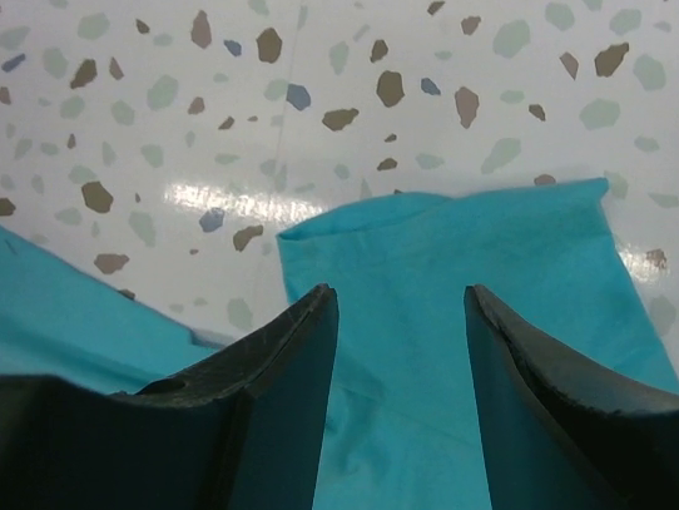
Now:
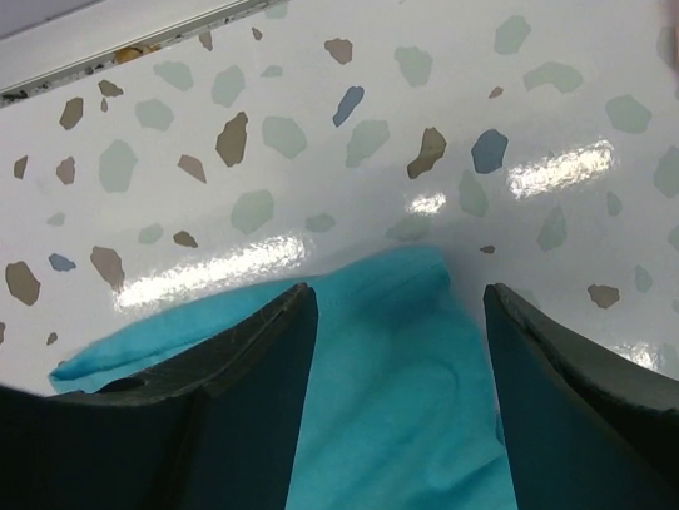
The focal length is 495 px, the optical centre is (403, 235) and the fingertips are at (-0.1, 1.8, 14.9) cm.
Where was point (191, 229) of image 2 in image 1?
[545, 107]
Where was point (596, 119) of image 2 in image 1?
out of view
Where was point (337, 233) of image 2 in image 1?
[656, 156]
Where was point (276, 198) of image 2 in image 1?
[622, 113]
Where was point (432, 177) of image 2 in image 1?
out of view
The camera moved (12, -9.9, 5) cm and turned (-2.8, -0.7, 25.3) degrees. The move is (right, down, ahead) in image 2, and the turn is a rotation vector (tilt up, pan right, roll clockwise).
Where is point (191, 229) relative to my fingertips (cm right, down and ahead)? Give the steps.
In image 1: (545, 107)
Lens distortion: small
Corrected for the turn = (545, 107) rotated by (2.8, 0.7, -25.3) degrees = (479, 30)
Parallax in x = 479 - 191 = 288 px
Pixels from centre = 479 - 403 = 76 px
Depth = (focal length * move right - pixels from centre * move ahead) / parallax = (495 * 12 - 76 * 5) / 288 = (5940 - 380) / 288 = 5560 / 288 = 19.3 cm
Right of the camera = (x - centre x) * depth / focal length = (191 - 403) * 19.3 / 495 = -8.3 cm
Down from the camera = (y - centre y) * depth / focal length = (229 - 235) * 19.3 / 495 = -0.2 cm
Offset = (right, down, depth) - fingertips = (-8.3, -0.2, 19.3) - (-0.1, 1.8, 14.9) = (-8.2, -2.0, 4.4) cm
Between the fingers? no
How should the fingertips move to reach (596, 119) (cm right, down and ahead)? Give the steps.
In image 1: out of view, so can't triangulate
Estimated depth: about 17.0 cm
Right of the camera = (x - centre x) * depth / focal length = (596 - 403) * 17.0 / 495 = 6.6 cm
Down from the camera = (y - centre y) * depth / focal length = (119 - 235) * 17.0 / 495 = -4.0 cm
Offset = (right, down, depth) - fingertips = (6.6, -4.0, 17.0) - (-0.1, 1.8, 14.9) = (6.7, -5.8, 2.1) cm
Between the fingers? no
